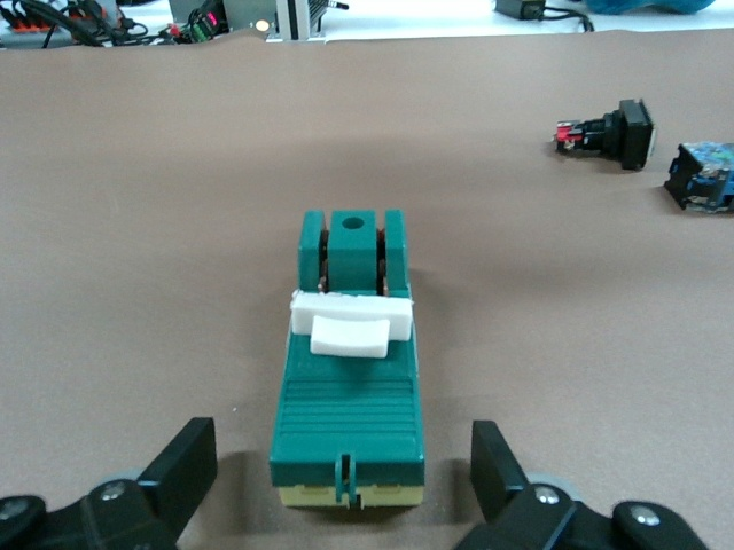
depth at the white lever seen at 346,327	15 centimeters
